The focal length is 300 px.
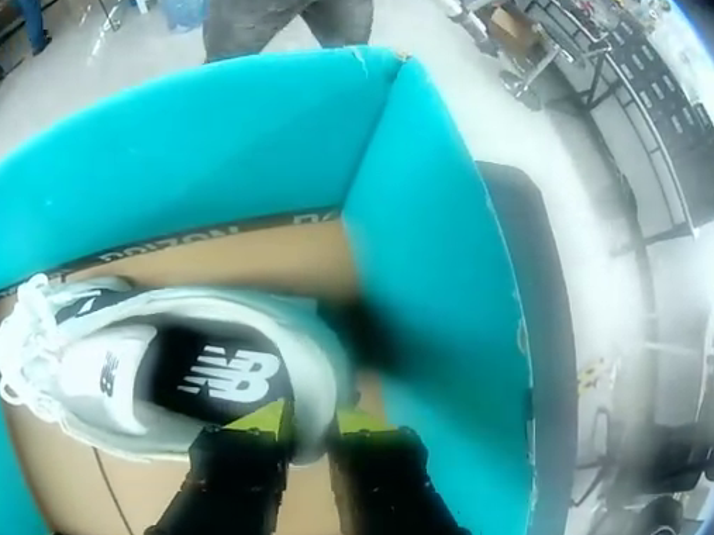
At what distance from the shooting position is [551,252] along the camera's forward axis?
290 millimetres

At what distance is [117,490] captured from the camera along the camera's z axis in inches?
5.28

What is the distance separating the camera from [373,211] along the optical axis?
0.16 meters

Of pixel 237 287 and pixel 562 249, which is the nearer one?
pixel 237 287

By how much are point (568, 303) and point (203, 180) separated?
369 mm

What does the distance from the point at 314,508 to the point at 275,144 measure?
0.25m

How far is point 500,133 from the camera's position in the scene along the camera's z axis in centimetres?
138.2

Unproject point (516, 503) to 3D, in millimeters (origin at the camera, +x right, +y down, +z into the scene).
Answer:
(59, 77, 67)

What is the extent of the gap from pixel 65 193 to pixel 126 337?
79 millimetres

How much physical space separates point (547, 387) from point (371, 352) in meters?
0.21

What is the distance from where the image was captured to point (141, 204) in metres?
0.13

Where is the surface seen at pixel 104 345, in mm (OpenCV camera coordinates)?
(-116, 35, 98)

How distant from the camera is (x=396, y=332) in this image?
16.2cm

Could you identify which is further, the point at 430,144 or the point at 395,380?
the point at 395,380

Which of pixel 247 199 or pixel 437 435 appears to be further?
pixel 247 199

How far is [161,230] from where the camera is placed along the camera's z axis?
0.16 m

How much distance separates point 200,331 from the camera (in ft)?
0.48
